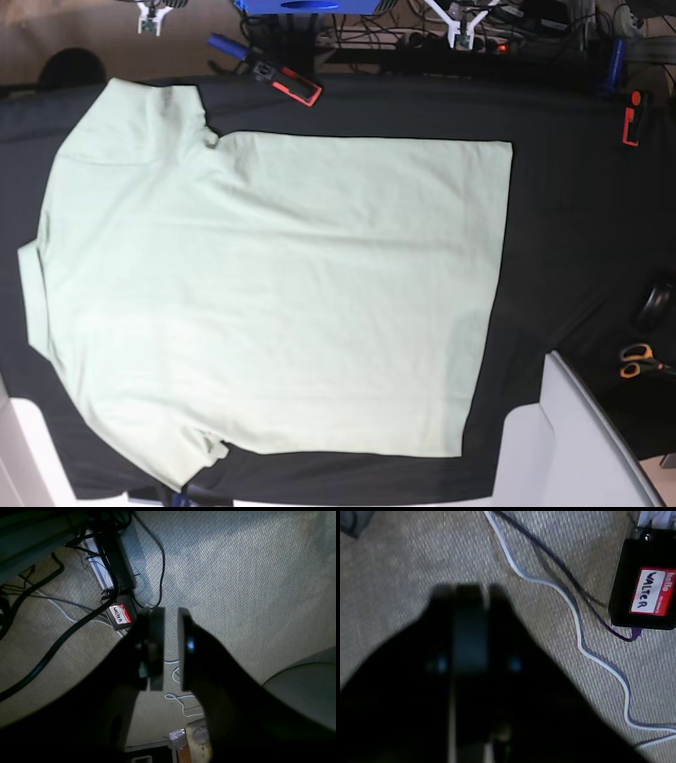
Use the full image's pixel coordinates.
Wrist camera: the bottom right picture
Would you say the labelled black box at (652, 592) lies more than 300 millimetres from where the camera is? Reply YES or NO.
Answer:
YES
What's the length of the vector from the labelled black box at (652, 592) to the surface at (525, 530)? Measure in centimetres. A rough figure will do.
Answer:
roughly 20 centimetres
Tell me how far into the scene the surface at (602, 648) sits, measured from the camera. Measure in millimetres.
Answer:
roughly 748 millimetres
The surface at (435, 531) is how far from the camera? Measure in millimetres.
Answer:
roughly 660 millimetres
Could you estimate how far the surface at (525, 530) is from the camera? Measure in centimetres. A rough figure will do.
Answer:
roughly 66 centimetres
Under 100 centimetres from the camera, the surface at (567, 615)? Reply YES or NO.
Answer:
YES
